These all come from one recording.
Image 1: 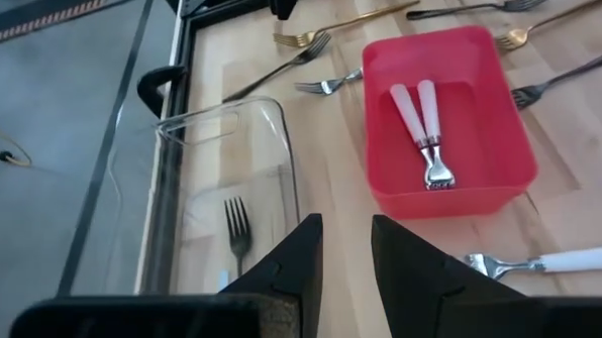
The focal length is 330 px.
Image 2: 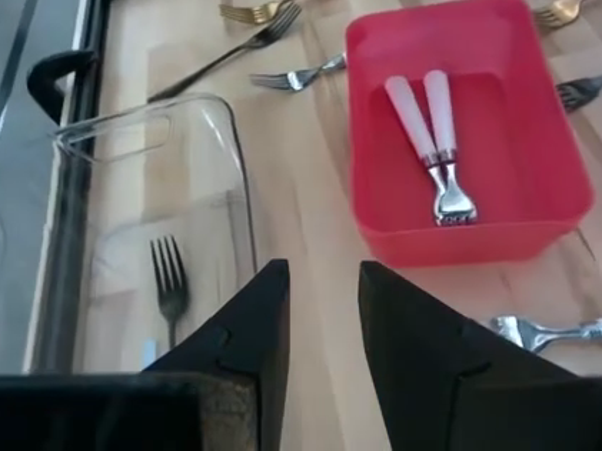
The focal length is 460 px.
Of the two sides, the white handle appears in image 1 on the right.
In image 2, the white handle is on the right.
